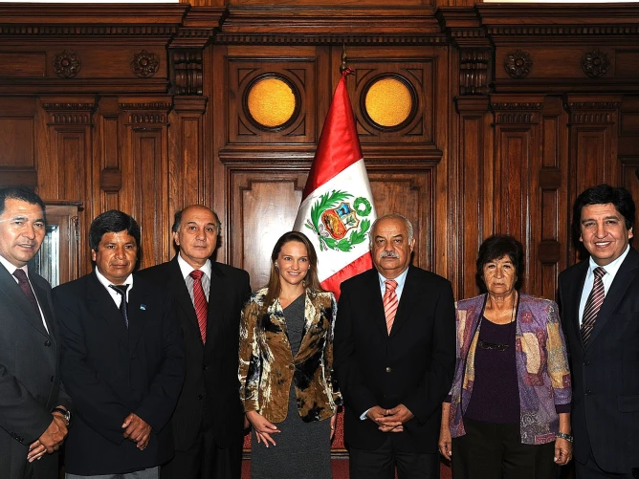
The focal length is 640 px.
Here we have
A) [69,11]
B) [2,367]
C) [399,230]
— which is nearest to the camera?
[2,367]

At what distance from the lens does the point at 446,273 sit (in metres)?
4.52

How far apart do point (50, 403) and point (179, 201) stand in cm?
192

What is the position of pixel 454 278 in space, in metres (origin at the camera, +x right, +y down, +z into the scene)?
(0.95, 0.28, 4.49)

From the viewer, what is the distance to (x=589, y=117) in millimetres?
4442

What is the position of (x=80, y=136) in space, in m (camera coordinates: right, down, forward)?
(-1.65, -0.72, 4.43)

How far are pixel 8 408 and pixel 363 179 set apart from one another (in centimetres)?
251

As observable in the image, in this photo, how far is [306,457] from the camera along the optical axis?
3038 millimetres

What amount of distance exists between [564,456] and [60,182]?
11.7 feet

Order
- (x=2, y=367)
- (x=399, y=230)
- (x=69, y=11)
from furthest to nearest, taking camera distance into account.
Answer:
(x=69, y=11)
(x=399, y=230)
(x=2, y=367)

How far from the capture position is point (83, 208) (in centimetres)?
440

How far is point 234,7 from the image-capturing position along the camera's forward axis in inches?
176

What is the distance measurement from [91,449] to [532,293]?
305 cm

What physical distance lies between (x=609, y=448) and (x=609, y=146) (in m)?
2.45

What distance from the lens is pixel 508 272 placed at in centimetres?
304

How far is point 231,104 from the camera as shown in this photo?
4.52 metres

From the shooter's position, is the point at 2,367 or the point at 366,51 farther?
the point at 366,51

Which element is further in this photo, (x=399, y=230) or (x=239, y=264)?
(x=239, y=264)

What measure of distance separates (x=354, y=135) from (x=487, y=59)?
111 cm

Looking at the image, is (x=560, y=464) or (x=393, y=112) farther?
(x=393, y=112)

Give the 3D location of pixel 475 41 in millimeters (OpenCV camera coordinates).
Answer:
(1078, -1364, 4390)

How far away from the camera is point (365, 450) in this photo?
3053mm

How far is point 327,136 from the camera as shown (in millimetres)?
4254
